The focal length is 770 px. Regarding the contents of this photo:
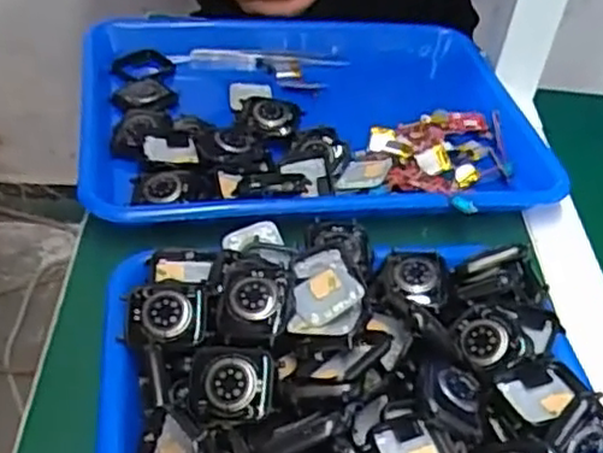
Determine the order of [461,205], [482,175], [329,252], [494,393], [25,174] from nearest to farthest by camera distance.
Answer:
1. [494,393]
2. [329,252]
3. [461,205]
4. [482,175]
5. [25,174]

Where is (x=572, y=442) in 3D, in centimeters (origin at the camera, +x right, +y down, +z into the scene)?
(12.4, 9.9, 35.0)

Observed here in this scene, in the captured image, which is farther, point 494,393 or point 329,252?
point 329,252

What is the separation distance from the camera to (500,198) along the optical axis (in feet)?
1.701

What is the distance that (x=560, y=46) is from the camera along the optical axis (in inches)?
49.84

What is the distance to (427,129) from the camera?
1.827 feet

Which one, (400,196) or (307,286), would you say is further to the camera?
(400,196)

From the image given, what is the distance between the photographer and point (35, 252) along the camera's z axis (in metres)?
1.439

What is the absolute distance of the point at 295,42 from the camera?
660 millimetres

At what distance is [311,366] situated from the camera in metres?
0.381

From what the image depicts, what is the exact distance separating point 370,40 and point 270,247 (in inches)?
11.61

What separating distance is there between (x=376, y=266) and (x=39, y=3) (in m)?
0.899

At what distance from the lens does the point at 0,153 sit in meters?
1.429

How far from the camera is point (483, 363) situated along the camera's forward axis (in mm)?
393

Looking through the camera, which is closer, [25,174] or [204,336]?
[204,336]

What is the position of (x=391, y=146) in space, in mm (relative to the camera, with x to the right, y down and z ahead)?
(65, -58, 558)

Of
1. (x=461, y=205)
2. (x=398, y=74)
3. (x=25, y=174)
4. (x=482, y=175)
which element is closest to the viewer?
(x=461, y=205)

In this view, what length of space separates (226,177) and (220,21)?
0.672 ft

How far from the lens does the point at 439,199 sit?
0.504 m

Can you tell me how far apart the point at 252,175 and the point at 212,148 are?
1.44 inches

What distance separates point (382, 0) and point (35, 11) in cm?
61.6

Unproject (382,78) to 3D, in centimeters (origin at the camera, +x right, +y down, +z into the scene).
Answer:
(7.0, -12.8, 67.4)

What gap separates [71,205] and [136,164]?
1004mm
